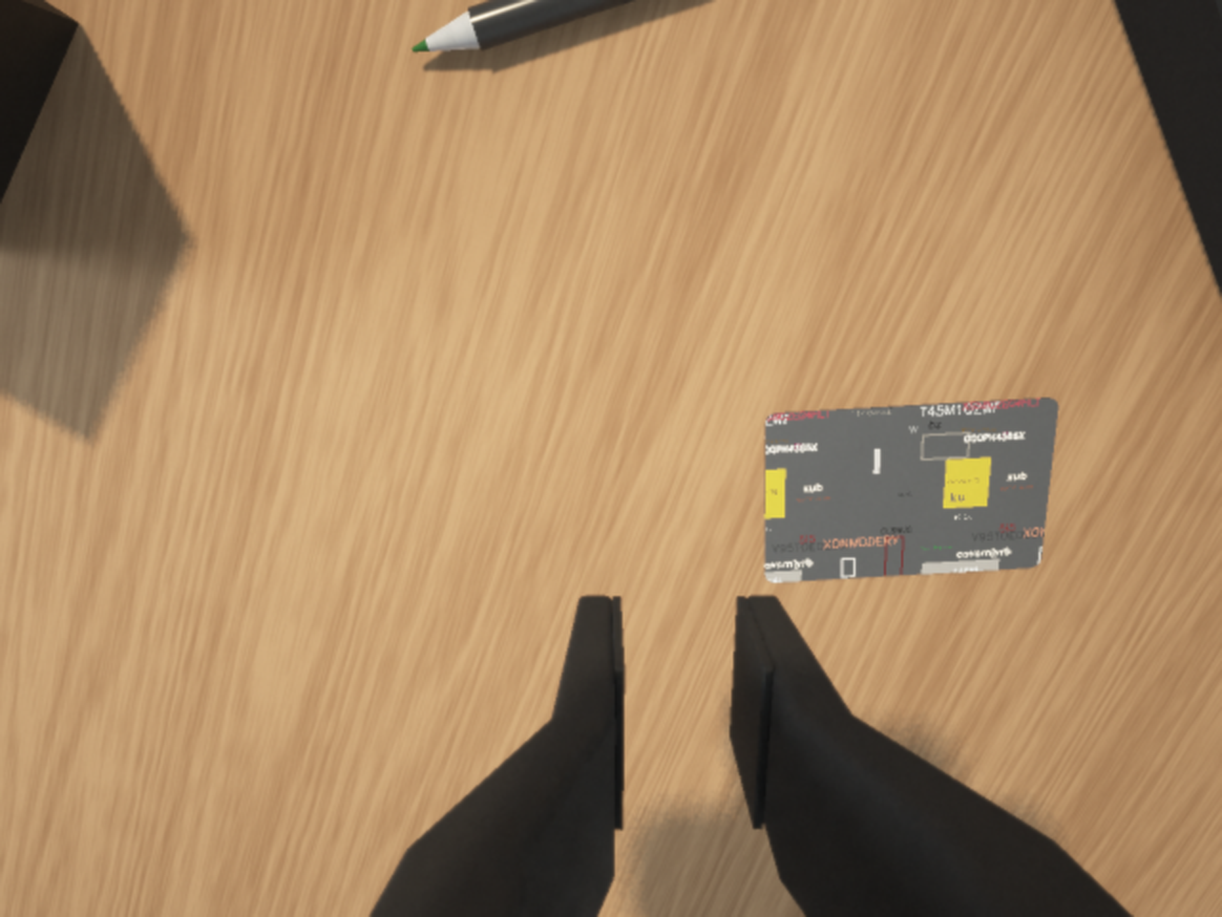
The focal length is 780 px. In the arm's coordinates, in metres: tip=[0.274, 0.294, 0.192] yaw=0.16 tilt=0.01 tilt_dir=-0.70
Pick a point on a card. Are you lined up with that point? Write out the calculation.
Card: at (907, 490)
Spot straight below the gripper: (631, 427)
Offset right in the picture ≈ 0.083 m
Offset up in the picture ≈ -0.019 m
Picture right, in the arm's axes = (cos(yaw), sin(yaw)) = (cos(0.16), sin(0.16)) = (0.987, 0.159)
Picture up, in the arm's axes = (-sin(yaw), cos(yaw)) = (-0.159, 0.987)
Move = offset right × picture right + offset up × picture up = 0.083 × (0.987, 0.159) + (-0.019) × (-0.159, 0.987) = (0.085, -0.006) m
Goal = tip + move = (0.274, 0.294) + (0.085, -0.006) = (0.359, 0.288) m
Length of the move = √(0.085² + (-0.006)²) = 0.085 m
Lined up (within 0.02 m)? 0.085 ≥ 0.02, so no
